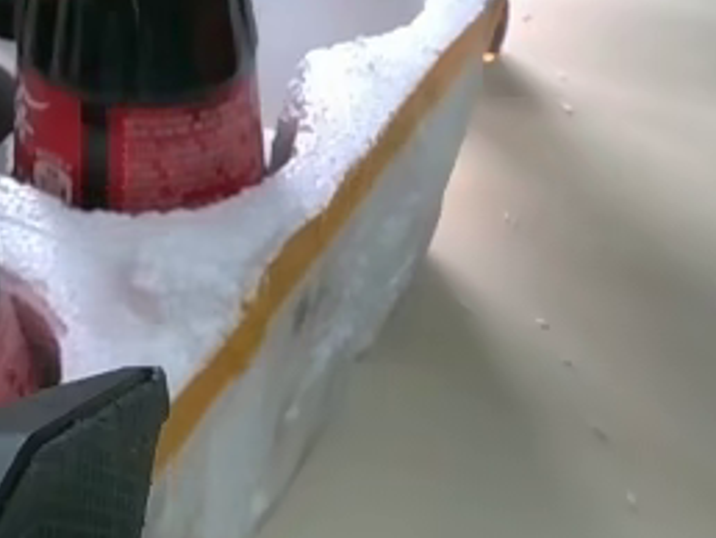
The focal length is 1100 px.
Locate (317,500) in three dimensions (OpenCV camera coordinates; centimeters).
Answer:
(-1.0, 6.0, 28.1)

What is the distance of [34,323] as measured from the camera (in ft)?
0.632

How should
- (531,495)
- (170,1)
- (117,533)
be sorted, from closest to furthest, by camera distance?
1. (117,533)
2. (170,1)
3. (531,495)

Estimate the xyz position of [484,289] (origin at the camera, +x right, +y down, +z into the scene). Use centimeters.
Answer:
(4.1, 0.7, 35.2)

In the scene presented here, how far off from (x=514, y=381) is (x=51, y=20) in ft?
0.563

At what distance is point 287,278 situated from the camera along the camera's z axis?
22.2cm

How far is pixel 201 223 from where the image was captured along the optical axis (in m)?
0.214

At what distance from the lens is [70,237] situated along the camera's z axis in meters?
0.207

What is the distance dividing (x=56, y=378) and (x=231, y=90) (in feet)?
0.223

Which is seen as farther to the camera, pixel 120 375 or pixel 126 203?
pixel 126 203

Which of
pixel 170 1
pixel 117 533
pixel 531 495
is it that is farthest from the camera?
pixel 531 495

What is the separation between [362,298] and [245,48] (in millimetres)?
86

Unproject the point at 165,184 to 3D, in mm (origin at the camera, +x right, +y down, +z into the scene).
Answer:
(-37, -17, 220)

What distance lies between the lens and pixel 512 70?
0.464 meters

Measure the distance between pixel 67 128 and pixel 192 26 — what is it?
0.102 ft

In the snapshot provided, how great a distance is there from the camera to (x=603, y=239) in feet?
1.242

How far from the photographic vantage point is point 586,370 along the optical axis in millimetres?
328

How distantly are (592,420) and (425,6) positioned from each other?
0.125 m

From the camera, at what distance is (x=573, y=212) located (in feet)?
1.280

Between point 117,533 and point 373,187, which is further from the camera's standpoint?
point 373,187

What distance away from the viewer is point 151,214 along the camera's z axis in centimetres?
21.4

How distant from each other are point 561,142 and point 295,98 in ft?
0.640
